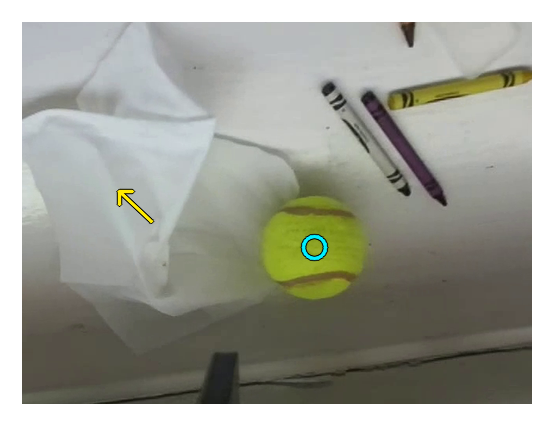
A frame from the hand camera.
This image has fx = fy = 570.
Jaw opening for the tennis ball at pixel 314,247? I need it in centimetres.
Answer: about 6.1 centimeters
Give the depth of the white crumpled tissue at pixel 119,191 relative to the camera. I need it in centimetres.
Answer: about 35.9 centimeters
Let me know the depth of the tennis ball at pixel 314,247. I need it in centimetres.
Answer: about 32.8 centimeters
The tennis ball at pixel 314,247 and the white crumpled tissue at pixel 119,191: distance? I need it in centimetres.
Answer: about 13.0 centimeters
